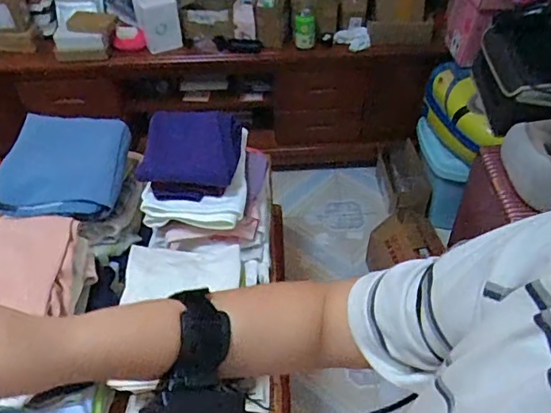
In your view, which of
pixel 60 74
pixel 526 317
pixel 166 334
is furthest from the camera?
pixel 60 74

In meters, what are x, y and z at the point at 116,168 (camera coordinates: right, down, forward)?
(-0.329, -0.078, 1.075)

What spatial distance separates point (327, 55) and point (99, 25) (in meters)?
0.762

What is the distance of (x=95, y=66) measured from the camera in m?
1.716

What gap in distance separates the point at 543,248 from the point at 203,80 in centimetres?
172.7

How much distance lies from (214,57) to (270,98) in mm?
268

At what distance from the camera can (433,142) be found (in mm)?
1662

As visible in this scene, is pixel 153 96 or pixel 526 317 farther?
pixel 153 96

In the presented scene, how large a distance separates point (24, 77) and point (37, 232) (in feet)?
3.597

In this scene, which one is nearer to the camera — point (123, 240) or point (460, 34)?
point (123, 240)

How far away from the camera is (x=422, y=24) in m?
1.691

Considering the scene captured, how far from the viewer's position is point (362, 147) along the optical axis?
2.051 metres

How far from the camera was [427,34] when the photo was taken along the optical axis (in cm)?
171.8

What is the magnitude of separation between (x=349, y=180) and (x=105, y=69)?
0.992 metres

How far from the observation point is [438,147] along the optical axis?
5.405ft

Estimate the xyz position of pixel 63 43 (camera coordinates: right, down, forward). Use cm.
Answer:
(-66.9, -51.6, 164.9)

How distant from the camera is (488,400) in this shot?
23.3 centimetres

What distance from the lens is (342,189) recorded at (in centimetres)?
202.3

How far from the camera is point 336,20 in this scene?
170.5 centimetres

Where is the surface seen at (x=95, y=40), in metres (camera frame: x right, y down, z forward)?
(-0.572, -0.529, 1.652)

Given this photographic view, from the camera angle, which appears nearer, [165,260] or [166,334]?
[166,334]

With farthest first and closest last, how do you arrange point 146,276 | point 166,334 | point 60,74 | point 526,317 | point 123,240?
point 60,74, point 123,240, point 146,276, point 166,334, point 526,317

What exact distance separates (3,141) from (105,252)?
1289 millimetres
